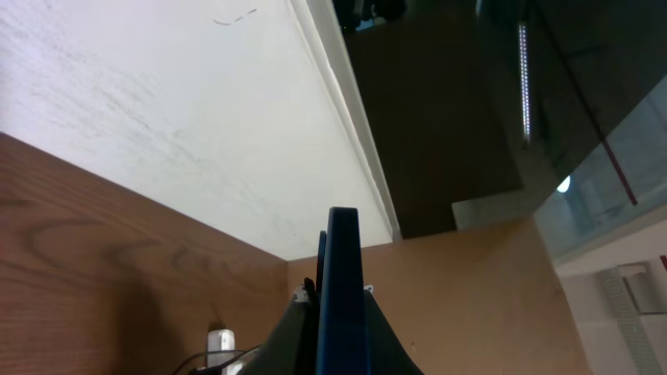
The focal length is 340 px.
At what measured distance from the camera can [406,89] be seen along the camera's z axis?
0.459 m

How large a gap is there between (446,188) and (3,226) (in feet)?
2.423

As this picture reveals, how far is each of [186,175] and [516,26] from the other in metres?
0.481

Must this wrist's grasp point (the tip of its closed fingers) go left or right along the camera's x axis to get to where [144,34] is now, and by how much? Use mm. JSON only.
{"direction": "left", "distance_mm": 158}

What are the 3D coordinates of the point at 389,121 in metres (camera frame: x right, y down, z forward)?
(0.081, -0.102, 0.518)

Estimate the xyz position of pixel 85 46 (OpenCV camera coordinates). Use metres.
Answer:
(-0.210, -0.119, 0.282)

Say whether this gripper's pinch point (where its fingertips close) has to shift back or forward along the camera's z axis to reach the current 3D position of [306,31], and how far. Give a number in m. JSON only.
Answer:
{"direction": "forward", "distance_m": 0.195}

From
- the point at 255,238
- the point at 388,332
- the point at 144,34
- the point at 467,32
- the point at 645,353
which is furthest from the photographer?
the point at 645,353

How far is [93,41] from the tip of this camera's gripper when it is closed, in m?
0.313

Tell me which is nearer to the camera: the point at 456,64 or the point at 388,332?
the point at 388,332

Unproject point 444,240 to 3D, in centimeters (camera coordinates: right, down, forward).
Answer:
(32.1, 15.4, 100.2)

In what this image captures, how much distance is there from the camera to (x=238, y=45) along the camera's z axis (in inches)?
11.72

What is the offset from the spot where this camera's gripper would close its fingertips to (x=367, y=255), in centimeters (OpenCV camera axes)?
(9.8, 17.7, 95.8)

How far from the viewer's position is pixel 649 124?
2589 mm

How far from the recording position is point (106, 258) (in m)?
0.463

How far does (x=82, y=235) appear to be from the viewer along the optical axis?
435 mm

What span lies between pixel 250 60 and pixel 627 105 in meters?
0.625

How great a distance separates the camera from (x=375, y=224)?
2.832ft

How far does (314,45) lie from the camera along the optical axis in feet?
1.000

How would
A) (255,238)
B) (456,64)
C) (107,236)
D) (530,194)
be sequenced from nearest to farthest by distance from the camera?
(456,64)
(107,236)
(255,238)
(530,194)

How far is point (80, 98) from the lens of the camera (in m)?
0.336

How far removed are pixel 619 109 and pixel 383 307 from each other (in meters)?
0.720

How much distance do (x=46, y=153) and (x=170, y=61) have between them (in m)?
0.239

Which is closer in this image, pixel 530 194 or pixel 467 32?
pixel 467 32

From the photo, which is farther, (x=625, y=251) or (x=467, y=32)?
(x=625, y=251)

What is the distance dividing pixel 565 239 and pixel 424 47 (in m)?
2.999

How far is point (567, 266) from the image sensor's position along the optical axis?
2.511 m
